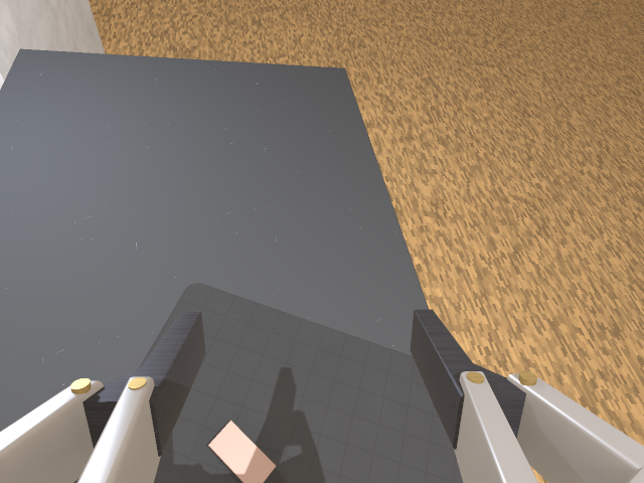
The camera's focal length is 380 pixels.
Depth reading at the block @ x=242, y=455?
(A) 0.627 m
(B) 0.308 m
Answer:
(B)
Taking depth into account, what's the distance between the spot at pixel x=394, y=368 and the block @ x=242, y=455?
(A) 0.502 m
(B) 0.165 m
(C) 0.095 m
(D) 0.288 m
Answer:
(B)
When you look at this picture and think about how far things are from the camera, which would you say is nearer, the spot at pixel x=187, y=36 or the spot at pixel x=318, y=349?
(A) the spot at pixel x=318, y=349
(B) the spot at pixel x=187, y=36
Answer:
(A)
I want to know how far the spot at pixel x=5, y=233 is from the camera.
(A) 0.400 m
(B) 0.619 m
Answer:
(A)
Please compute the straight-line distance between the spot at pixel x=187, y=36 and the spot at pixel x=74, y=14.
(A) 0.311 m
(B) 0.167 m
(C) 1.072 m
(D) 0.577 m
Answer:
(C)
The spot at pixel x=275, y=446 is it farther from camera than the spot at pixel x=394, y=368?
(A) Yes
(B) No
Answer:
(B)
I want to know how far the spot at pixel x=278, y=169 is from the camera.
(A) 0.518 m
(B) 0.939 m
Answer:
(A)
